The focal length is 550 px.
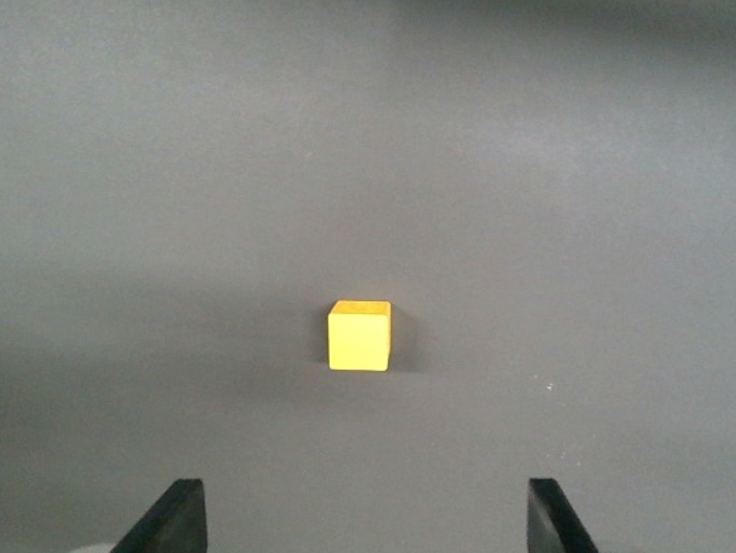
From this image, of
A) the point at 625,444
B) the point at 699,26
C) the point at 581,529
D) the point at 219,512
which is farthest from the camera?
the point at 219,512

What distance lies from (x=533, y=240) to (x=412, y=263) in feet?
0.362

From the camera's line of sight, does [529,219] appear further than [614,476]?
No

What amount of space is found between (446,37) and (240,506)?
49.3 centimetres

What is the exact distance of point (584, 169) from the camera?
0.475 metres

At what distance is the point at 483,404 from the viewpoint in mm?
524

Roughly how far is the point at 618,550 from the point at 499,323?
0.278 metres

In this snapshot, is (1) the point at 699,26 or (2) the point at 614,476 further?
(2) the point at 614,476

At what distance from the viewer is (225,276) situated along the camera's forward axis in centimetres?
52.2

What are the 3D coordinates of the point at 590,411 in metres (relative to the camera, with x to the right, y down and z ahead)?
(0.215, 0.131, 0.516)

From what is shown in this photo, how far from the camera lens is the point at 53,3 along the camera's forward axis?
49.0 centimetres

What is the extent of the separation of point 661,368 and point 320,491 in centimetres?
35.6

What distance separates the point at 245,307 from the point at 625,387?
37.0 cm

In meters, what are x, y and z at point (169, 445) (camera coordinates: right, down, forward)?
(-0.202, 0.173, 0.560)

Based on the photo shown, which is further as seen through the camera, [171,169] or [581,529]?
[171,169]

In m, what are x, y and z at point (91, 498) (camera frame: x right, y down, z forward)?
(-0.292, 0.235, 0.579)

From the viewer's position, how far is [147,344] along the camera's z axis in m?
0.542

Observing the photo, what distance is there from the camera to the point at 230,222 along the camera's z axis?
0.511 m

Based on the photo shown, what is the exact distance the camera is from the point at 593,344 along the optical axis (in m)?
0.503

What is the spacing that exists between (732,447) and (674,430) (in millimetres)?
61

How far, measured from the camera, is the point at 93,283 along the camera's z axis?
53.4 centimetres

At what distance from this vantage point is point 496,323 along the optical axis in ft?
1.665

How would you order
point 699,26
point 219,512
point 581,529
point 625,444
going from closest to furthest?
point 581,529
point 699,26
point 625,444
point 219,512
